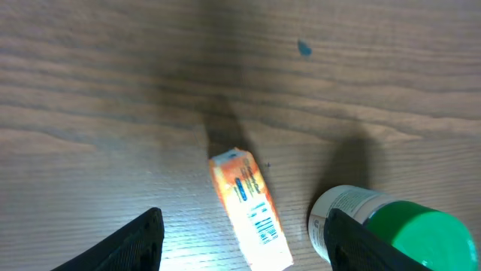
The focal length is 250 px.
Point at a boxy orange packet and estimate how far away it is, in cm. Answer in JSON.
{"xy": [239, 184], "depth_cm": 13.8}
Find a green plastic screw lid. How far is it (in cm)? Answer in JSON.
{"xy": [426, 233], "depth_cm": 13.1}
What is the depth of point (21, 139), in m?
0.160
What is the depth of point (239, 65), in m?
0.195
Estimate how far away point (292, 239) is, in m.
0.205
